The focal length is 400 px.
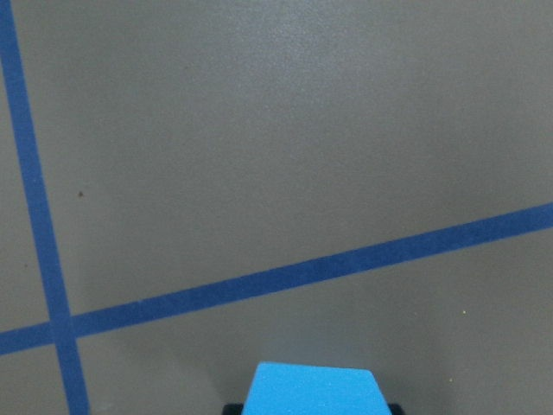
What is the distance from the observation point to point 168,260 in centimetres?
18.1

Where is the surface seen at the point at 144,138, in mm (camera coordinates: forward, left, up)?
(184, 61, 31)

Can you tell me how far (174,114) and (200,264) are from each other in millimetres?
70

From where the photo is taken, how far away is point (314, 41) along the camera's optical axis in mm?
181

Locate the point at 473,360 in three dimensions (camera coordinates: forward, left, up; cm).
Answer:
(17.2, -8.5, -6.7)

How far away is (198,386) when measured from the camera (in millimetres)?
179

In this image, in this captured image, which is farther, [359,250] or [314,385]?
[359,250]

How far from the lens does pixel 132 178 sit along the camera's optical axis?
7.24 inches

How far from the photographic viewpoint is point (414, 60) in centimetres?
17.8

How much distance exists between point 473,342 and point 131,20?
0.212m

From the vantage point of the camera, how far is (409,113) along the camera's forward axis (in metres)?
0.178

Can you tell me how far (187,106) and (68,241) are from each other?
3.28 inches

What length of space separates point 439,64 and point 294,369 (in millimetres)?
147

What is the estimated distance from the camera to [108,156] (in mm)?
185

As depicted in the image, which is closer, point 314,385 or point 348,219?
point 314,385

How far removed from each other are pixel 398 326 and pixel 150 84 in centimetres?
15.7

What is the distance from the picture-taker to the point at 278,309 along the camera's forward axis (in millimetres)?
178

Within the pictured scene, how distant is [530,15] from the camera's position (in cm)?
17.6

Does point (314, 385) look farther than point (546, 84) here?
No

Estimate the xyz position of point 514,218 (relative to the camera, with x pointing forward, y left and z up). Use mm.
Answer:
(173, -104, -5)

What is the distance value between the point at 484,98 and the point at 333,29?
0.074 meters
